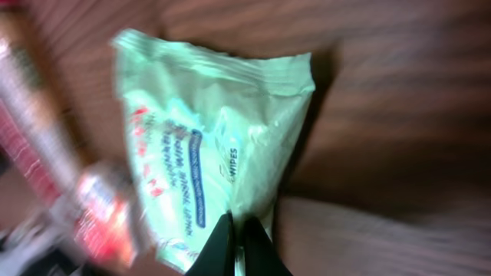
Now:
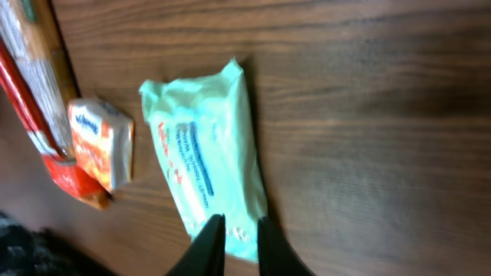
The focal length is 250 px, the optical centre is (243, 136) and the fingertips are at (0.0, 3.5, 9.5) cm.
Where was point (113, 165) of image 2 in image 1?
[132, 236]
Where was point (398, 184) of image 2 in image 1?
out of view
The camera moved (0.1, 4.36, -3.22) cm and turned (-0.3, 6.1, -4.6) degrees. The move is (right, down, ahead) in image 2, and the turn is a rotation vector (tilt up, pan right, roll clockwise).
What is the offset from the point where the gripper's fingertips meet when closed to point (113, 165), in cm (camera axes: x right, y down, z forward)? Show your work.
Match in image 1: (132, 236)
Lens distortion: small
With the camera's turn undone = (132, 236) rotated by (0.3, -6.1, 4.6) degrees = (90, 229)
Parallax in y = 229 - 165 = 64 px
Pixels from centre = 229 - 136 = 93 px
Depth = (focal length · move down - pixels from centre · move ahead) / parallax = (250 · 4.36 - 93 · (-3.22)) / 64 = (1090 - (-299.46)) / 64 = 1389.46 / 64 = 21.7 cm
Right of the camera = (x - centre x) · depth / focal length = (113 - 243) · 21.7 / 250 = -11.3 cm
Down from the camera = (y - centre y) · depth / focal length = (165 - 136) · 21.7 / 250 = 2.5 cm
Offset = (right, down, depth) - fingertips = (-11.3, 2.5, 21.7) - (0.0, 3.5, 9.5) = (-11.3, -1.0, 12.2) cm
Between the fingers? no
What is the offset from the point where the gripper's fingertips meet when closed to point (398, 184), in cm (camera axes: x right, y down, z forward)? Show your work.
Match in image 1: out of view, so can't triangulate
Depth ≈ 11.7 cm
Right of the camera ≈ 7.4 cm
Down from the camera ≈ 2.2 cm
Offset = (right, down, depth) - fingertips = (7.4, 2.2, 11.7) - (0.0, 3.5, 9.5) = (7.4, -1.3, 2.2) cm
Between the fingers? no
